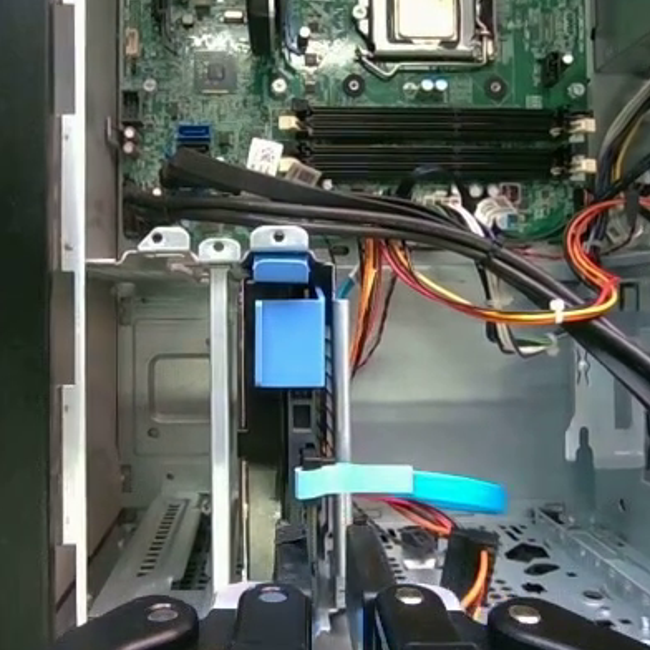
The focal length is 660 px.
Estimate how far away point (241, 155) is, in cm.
33.6
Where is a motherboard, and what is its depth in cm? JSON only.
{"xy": [339, 37], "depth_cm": 34.0}
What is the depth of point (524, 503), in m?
0.35
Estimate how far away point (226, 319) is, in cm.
19.9
